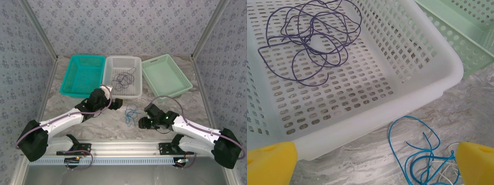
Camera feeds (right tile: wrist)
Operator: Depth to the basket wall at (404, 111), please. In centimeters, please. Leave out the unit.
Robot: 14.5
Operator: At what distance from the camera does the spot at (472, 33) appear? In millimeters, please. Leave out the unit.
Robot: 436
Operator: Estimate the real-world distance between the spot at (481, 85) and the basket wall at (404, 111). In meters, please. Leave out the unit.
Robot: 0.298
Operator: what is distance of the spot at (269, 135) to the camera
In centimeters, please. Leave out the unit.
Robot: 18.5
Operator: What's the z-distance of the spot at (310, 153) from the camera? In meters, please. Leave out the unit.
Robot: 0.110
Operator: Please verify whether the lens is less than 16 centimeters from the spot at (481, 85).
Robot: No
